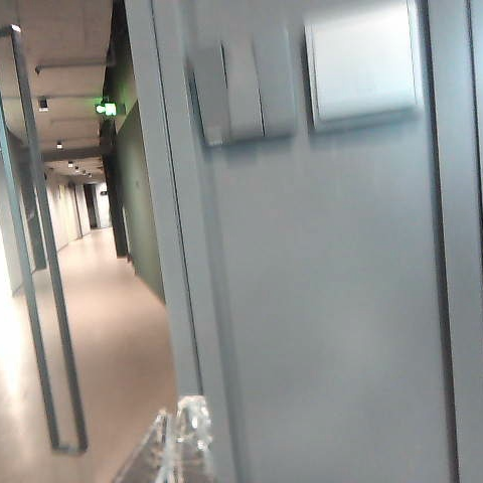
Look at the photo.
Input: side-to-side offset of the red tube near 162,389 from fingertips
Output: The camera can't see the red tube from here.
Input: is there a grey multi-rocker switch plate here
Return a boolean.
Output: true
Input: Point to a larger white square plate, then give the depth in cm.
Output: 361,64, 36.2 cm
